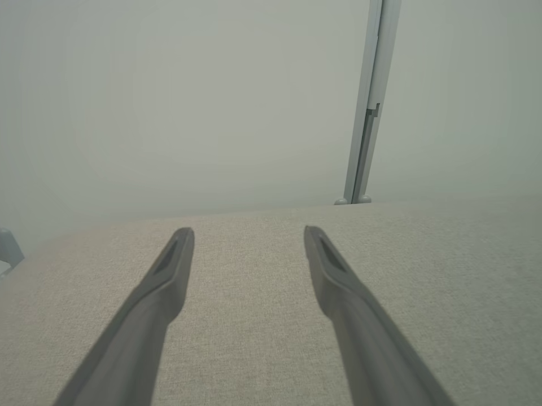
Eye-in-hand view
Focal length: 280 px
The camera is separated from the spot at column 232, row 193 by 30 inches.
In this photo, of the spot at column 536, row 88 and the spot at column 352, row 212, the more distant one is the spot at column 536, row 88.
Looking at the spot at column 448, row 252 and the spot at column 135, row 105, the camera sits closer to the spot at column 448, row 252.
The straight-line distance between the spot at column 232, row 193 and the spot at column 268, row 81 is 12 inches.
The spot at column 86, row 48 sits 22 inches from the camera.
